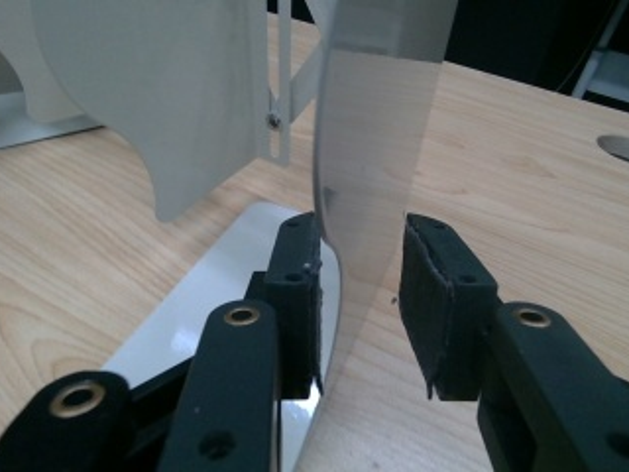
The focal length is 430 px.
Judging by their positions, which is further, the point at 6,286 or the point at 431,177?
the point at 431,177

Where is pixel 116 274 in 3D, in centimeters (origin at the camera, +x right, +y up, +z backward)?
(-9.5, -1.8, -20.8)

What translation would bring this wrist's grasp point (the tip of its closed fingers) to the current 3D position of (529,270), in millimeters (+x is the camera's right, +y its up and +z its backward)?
(103, -12, -113)

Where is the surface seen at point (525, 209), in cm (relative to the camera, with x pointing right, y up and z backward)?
(13.4, 1.7, -26.7)

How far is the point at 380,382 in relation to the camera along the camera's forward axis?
0.563 ft

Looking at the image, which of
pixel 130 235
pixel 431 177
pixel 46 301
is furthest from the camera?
pixel 431 177

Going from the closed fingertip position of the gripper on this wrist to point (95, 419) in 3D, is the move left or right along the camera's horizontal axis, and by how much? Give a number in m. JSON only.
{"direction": "left", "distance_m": 0.040}

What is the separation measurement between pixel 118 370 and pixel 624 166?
14.26 inches

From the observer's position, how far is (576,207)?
0.891ft

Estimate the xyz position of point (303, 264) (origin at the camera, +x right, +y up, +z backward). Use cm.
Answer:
(-0.2, -0.5, -8.2)

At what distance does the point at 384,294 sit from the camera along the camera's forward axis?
207 mm

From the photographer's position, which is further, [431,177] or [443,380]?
[431,177]

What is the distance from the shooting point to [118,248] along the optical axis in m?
0.22

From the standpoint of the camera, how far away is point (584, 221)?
0.26 meters

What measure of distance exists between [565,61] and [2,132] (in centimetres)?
165.4

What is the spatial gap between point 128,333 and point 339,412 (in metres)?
0.09

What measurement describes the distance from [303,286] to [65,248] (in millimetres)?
188

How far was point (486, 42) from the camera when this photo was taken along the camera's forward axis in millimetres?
1482

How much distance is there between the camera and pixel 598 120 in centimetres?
37.8

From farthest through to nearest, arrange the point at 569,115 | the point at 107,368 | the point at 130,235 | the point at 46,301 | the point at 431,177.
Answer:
the point at 569,115
the point at 431,177
the point at 130,235
the point at 46,301
the point at 107,368

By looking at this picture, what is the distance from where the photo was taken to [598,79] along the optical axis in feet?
4.78

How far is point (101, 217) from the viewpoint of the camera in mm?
238

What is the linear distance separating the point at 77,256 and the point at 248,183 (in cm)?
10.3

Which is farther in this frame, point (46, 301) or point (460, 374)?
point (46, 301)

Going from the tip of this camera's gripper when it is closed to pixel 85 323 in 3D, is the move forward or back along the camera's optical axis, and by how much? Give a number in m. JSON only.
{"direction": "forward", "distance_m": 0.073}

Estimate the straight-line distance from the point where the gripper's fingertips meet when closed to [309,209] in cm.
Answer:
14.6
